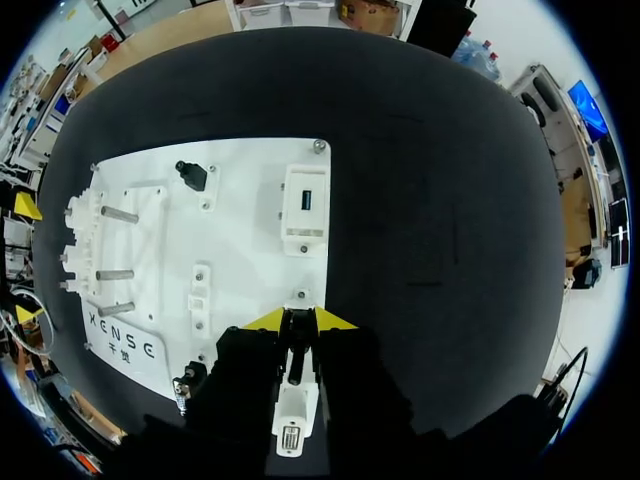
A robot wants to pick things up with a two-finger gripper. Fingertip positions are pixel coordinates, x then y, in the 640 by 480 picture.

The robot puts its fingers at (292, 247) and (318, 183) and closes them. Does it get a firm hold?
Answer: No

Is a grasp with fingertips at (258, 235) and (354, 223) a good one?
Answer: Yes

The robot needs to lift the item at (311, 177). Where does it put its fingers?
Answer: [[269, 206], [342, 208]]

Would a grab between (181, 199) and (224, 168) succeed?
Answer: Yes

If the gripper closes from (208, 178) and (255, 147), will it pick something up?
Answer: No

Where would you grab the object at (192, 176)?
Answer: [[188, 198], [215, 165]]

